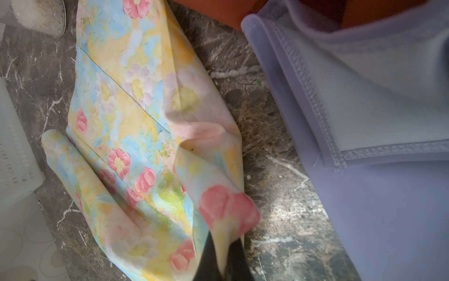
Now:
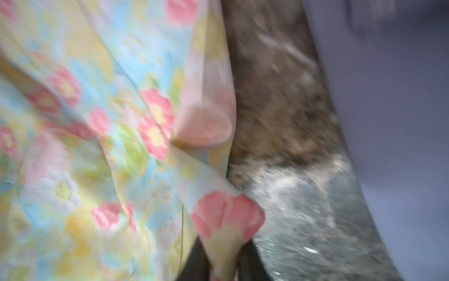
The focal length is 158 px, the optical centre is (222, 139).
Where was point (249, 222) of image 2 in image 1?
moved
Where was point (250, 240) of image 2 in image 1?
on the gripper
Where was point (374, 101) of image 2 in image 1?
[352, 206]
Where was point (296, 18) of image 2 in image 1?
[291, 147]
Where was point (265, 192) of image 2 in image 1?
[282, 264]
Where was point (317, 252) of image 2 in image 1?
out of view
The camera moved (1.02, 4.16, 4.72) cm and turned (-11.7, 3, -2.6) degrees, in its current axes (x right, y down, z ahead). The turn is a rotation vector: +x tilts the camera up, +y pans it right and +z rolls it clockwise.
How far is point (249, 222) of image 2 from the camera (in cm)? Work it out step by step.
Same point in image 1: it moved, so can't triangulate
Estimated depth ≈ 6.7 cm
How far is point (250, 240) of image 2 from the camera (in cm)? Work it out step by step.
Same point in image 1: it moves with the camera, so can't triangulate
Estimated depth ≈ 7.2 cm
